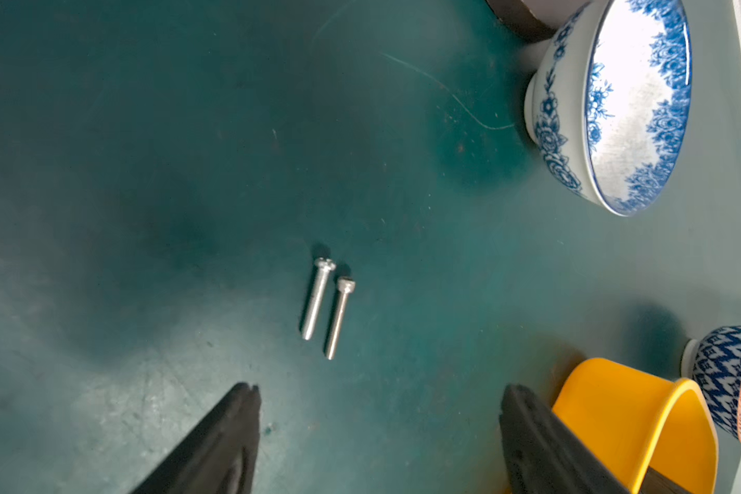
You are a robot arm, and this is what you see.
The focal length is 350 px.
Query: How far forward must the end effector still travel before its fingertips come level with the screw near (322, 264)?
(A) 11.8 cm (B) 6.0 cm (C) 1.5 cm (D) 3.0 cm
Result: B
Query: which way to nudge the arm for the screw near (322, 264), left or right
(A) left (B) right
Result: A
